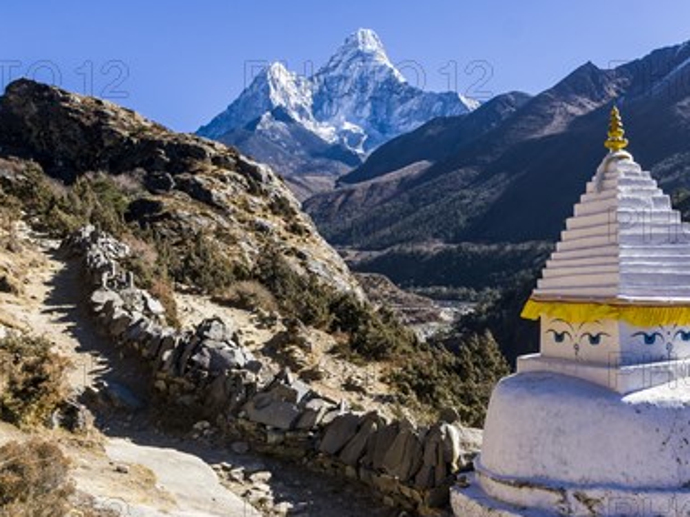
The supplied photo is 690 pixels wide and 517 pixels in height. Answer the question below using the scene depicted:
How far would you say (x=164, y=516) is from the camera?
22.8 feet

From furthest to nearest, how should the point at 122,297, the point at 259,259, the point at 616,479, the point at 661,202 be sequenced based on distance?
the point at 259,259 → the point at 122,297 → the point at 661,202 → the point at 616,479

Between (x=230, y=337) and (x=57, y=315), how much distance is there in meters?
3.86

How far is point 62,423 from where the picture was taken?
9195 millimetres

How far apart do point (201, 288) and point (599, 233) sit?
13.0 meters

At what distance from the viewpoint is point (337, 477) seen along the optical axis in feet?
29.8

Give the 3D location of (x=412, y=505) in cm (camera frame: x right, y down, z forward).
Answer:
(80, 291, 803)

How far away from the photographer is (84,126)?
38.7m

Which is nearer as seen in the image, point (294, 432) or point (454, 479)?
point (454, 479)

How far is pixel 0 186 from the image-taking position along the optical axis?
88.4 ft

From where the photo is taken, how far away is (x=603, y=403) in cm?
587

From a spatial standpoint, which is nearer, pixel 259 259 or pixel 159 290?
pixel 159 290

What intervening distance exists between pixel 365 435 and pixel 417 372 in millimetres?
4966

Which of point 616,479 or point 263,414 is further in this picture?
point 263,414

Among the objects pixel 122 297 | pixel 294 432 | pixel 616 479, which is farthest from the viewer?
pixel 122 297

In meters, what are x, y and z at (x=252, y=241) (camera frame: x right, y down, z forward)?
(-3.54, -0.65, 27.32)

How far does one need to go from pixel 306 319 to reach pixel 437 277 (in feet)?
202

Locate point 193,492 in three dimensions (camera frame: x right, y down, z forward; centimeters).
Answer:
(-175, 275, 826)

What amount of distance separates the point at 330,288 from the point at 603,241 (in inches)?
704

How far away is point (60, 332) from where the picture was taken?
13.2 metres

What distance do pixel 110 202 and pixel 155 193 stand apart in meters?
3.57

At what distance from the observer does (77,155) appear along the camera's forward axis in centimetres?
3782

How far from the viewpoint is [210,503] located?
8.07 m
